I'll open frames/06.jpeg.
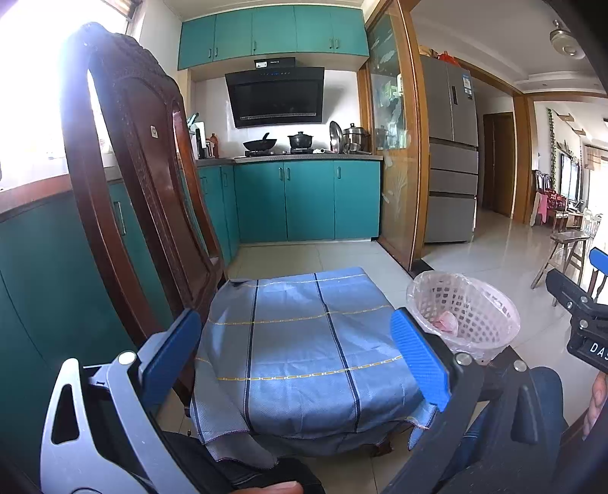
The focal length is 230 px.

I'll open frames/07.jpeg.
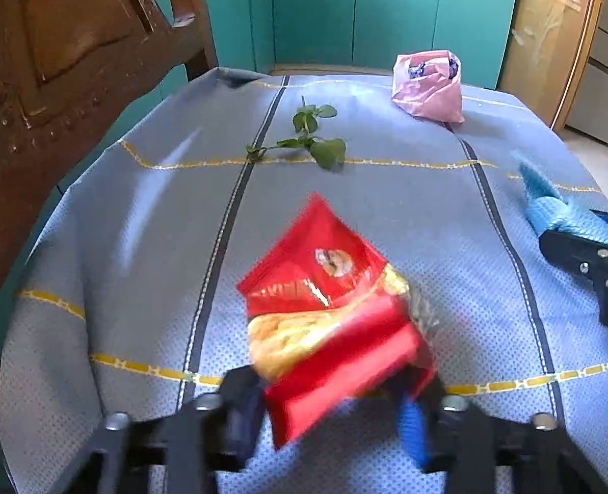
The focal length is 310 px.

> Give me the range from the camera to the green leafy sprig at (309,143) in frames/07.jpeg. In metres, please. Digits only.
0.23
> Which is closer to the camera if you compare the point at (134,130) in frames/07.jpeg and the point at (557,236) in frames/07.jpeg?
point at (557,236) in frames/07.jpeg
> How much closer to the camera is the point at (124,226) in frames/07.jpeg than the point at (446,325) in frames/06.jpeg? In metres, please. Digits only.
0.28
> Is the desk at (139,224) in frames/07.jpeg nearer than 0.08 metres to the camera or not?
nope
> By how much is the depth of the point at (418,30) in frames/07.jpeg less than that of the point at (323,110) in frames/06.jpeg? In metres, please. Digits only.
0.91
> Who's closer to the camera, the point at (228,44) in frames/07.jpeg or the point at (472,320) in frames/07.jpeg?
point at (472,320) in frames/07.jpeg
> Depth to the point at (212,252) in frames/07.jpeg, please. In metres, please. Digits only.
0.17
